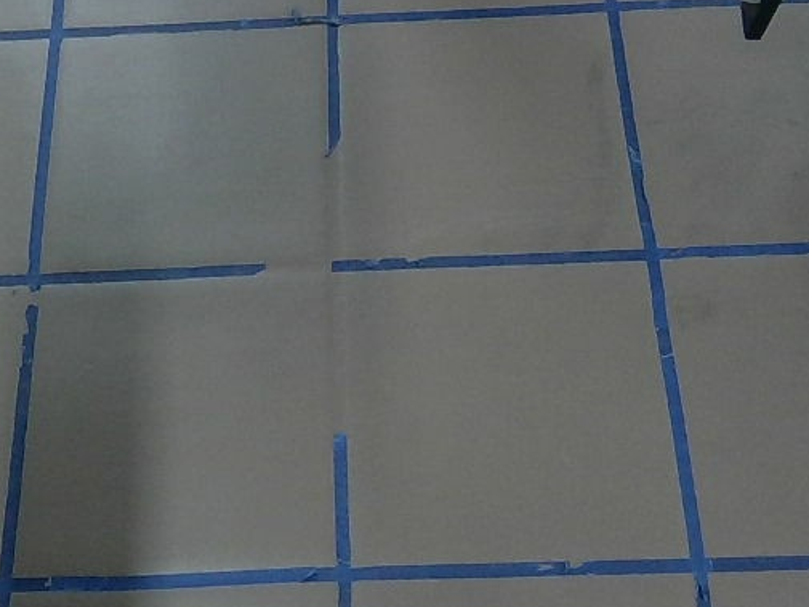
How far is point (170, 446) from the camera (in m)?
0.831
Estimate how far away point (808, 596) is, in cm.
76.3
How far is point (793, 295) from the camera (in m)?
0.855
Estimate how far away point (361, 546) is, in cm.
79.4
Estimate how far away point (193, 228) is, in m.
0.906
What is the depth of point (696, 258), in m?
0.870
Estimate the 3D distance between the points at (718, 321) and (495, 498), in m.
0.221
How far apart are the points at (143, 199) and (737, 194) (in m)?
0.478
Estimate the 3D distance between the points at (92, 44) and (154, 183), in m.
0.157
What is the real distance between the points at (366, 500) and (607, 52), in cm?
43.7
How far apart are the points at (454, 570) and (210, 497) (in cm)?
18.2
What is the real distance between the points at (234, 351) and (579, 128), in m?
0.338
